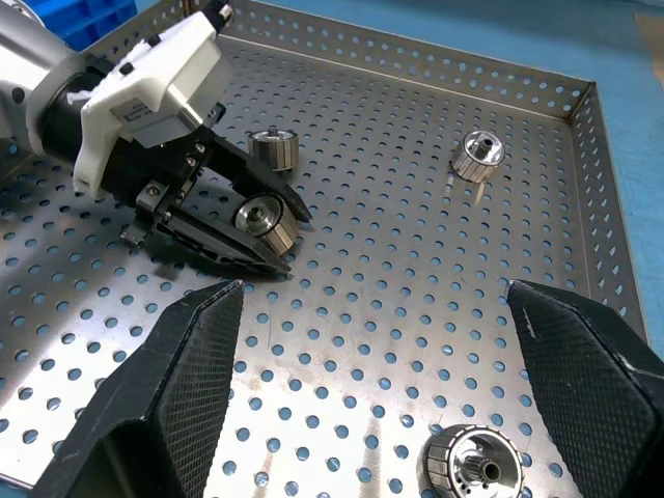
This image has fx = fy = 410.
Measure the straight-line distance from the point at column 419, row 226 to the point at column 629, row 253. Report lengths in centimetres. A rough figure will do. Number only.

12

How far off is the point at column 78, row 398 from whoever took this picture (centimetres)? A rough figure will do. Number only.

19

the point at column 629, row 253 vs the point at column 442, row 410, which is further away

point at column 629, row 253

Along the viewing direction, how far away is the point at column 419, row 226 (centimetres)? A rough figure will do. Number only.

28

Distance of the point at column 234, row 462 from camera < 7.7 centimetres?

Nope

